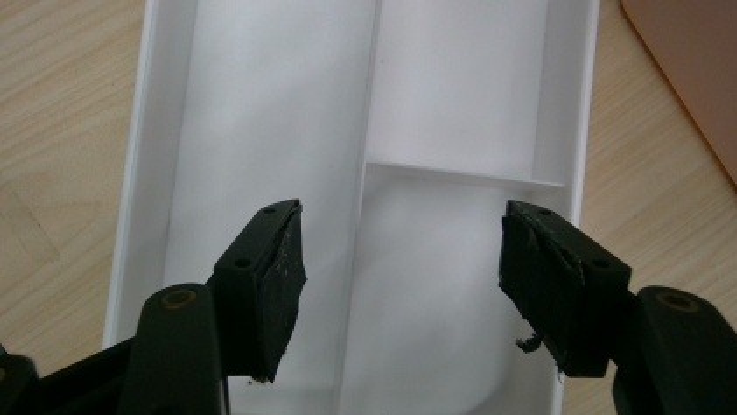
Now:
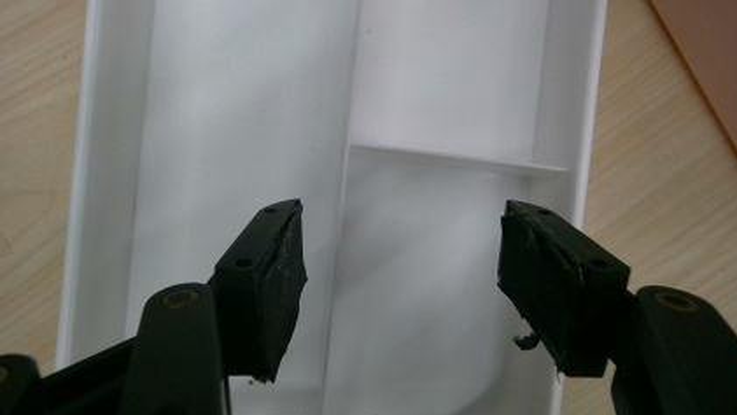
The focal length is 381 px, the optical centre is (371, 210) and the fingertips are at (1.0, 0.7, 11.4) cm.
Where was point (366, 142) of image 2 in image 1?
[381, 160]
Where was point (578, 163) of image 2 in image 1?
[573, 179]
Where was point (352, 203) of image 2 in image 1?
[367, 216]
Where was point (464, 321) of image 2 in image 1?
[471, 326]
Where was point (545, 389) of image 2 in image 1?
[547, 391]
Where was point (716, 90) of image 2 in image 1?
[702, 113]
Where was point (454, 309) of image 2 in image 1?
[461, 314]
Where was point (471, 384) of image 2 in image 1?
[478, 387]
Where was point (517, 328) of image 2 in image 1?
[520, 333]
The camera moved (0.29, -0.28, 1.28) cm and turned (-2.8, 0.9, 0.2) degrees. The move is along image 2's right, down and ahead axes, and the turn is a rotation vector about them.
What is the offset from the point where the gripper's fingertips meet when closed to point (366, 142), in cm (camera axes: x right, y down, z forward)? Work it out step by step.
In image 1: (381, 160)
Lens distortion: small
With the camera's turn undone = (381, 160) rotated by (2.8, -0.9, -0.2) degrees = (375, 141)
Shift in x = 375 - 366 = 9 px, too small to triangulate
Estimated depth ≈ 14.6 cm
Right of the camera = (x - centre x) × depth / focal length = (366 - 371) × 14.6 / 381 = -0.2 cm
Down from the camera = (y - centre y) × depth / focal length = (142 - 210) × 14.6 / 381 = -2.6 cm
Offset = (right, down, depth) - fingertips = (-0.2, -2.6, 14.6) - (1.0, 0.7, 11.4) = (-1.2, -3.3, 3.2) cm
Between the fingers? no
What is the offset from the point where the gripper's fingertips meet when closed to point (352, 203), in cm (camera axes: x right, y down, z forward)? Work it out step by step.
In image 1: (367, 216)
Lens distortion: small
With the camera's turn undone = (367, 216) rotated by (2.8, -0.9, -0.2) degrees = (361, 197)
Shift in x = 361 - 352 = 9 px, too small to triangulate
Estimated depth ≈ 14.6 cm
Right of the camera = (x - centre x) × depth / focal length = (352 - 371) × 14.6 / 381 = -0.7 cm
Down from the camera = (y - centre y) × depth / focal length = (203 - 210) × 14.6 / 381 = -0.3 cm
Offset = (right, down, depth) - fingertips = (-0.7, -0.3, 14.6) - (1.0, 0.7, 11.4) = (-1.7, -1.0, 3.2) cm
Between the fingers? no
